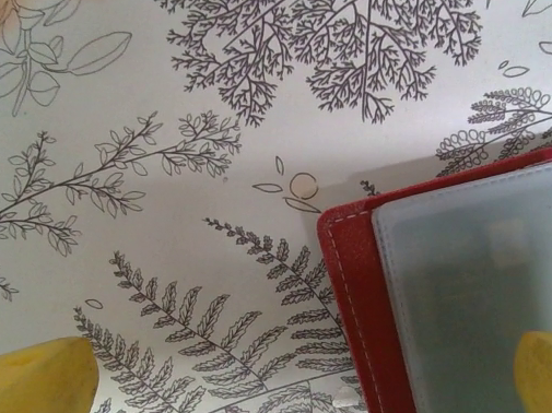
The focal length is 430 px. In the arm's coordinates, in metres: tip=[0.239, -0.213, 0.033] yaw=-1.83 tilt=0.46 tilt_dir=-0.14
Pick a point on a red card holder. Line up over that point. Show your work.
Red card holder: at (345, 229)
Spot straight below the gripper: (309, 326)
Error right in the image ≈ 0.011 m
Error up in the image ≈ 0.027 m
Image right, in the arm's axes = (cos(yaw), sin(yaw)) = (cos(-1.83), sin(-1.83)) = (-0.256, -0.967)
Image up, in the arm's axes = (-sin(yaw), cos(yaw)) = (0.967, -0.256)
Move = error right · image right + error up · image up = 0.011 · (-0.256, -0.967) + 0.027 · (0.967, -0.256) = (0.023, -0.018) m
Goal = tip + move = (0.239, -0.213) + (0.023, -0.018) = (0.262, -0.231) m
Length of the move = √(0.023² + (-0.018)²) = 0.029 m
Lined up before the move (within 0.02 m)? 0.029 ≥ 0.02, so no
